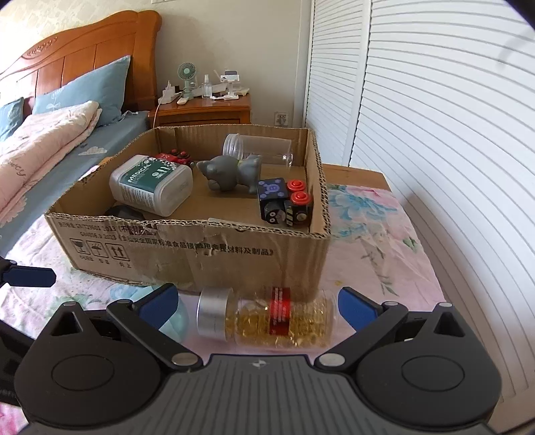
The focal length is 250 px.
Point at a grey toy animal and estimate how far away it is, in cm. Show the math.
Location: (231, 172)
Edges: (203, 174), (259, 174)
Size in pixels = 259 - 203 = 56 px
Physical size ≈ 6.6 cm
Distance = focal length · physical size / size in pixels = 250 · 6.6 / 56 = 29.5 cm
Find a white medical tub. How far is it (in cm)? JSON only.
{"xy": [152, 184], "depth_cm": 23.6}
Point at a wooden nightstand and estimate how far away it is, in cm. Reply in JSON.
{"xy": [204, 112], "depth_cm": 99.4}
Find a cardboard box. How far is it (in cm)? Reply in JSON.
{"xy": [201, 248], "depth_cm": 16.7}
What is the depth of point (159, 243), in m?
0.169
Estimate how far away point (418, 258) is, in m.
0.238
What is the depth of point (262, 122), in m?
1.429
